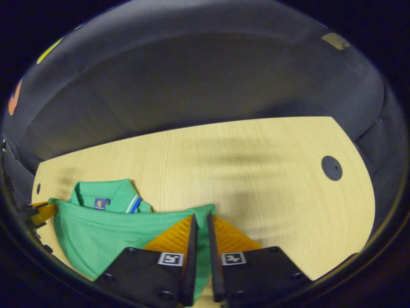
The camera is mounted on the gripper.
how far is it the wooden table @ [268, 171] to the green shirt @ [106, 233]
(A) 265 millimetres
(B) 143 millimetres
A
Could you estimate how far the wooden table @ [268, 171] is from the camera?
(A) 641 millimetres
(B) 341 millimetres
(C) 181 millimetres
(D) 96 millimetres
C
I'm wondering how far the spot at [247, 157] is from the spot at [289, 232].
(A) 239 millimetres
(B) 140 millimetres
B
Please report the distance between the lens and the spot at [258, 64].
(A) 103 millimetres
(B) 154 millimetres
B
